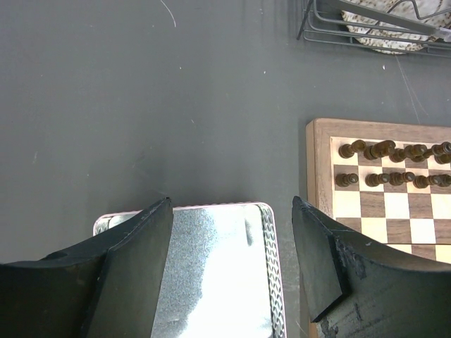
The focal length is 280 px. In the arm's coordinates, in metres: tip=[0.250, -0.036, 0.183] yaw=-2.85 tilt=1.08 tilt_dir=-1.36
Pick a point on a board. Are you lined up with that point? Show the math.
Board: pixel (406, 217)
Where the gripper would land if lowered straight down: (211, 215)
Gap right in the picture ≈ 0.224 m
Gap up in the picture ≈ -0.002 m
Picture right, in the arm's axes = (cos(yaw), sin(yaw)) = (cos(-2.85), sin(-2.85)) = (-0.958, -0.287)
Picture up, in the arm's axes = (-sin(yaw), cos(yaw)) = (0.287, -0.958)
Move = gap right × picture right + gap up × picture up = 0.224 × (-0.958, -0.287) + (-0.002) × (0.287, -0.958) = (-0.215, -0.062) m
Target = tip + move = (0.250, -0.036) + (-0.215, -0.062) = (0.035, -0.098) m
Length of the move = √((-0.215)² + (-0.062)²) = 0.224 m
Lined up (within 0.02 m)? 0.224 ≥ 0.02, so no
